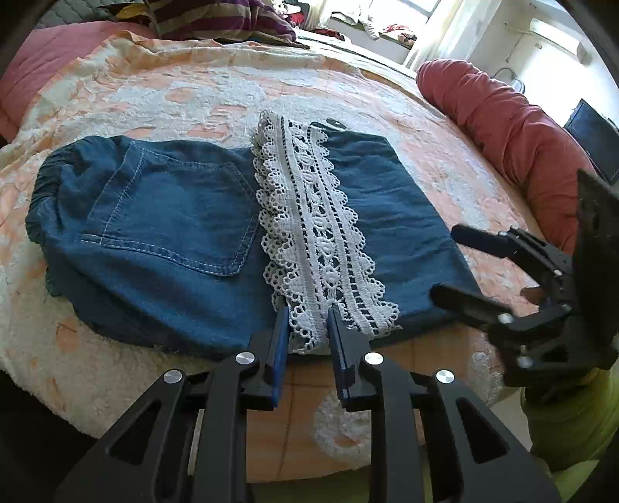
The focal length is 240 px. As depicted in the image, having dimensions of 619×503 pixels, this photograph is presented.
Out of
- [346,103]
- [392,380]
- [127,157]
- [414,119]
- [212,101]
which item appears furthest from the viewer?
[414,119]

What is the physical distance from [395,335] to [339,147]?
18.5 cm

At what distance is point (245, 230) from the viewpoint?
152 mm

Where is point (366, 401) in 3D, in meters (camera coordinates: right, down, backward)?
(0.019, 0.047, -0.063)

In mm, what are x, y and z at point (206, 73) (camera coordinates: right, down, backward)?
(-188, -341, -320)

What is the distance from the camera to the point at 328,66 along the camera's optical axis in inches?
18.76

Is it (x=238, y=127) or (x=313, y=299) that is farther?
(x=238, y=127)

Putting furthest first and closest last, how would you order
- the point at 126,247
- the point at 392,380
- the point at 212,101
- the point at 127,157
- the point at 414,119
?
the point at 414,119 > the point at 212,101 > the point at 127,157 > the point at 126,247 > the point at 392,380

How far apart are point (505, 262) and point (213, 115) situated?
43.2 centimetres

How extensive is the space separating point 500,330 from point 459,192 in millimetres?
308

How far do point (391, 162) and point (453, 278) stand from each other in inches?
5.94

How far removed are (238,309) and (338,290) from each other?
58 mm

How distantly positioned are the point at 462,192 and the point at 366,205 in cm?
26.0

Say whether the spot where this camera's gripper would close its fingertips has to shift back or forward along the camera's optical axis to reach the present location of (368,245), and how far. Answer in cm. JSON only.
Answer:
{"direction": "forward", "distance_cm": 3.4}

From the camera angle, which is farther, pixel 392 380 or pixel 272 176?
pixel 272 176

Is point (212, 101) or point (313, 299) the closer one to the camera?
point (313, 299)

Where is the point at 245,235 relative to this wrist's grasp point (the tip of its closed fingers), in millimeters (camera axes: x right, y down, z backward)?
(-40, -47, -19)

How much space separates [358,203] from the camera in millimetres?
186

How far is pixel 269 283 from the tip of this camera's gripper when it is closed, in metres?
0.03

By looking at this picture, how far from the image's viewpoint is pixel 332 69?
18.98 inches

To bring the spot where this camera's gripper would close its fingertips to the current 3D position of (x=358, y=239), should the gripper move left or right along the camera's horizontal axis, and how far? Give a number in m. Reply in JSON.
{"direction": "right", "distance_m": 0.036}

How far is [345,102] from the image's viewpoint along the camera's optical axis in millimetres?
378

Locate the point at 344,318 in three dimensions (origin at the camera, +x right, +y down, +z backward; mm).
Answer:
(20, 35, -125)

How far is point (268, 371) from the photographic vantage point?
7.3 cm

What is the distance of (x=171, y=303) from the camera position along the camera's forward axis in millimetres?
99

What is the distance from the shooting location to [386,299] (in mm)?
142

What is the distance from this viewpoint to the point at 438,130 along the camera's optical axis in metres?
0.48
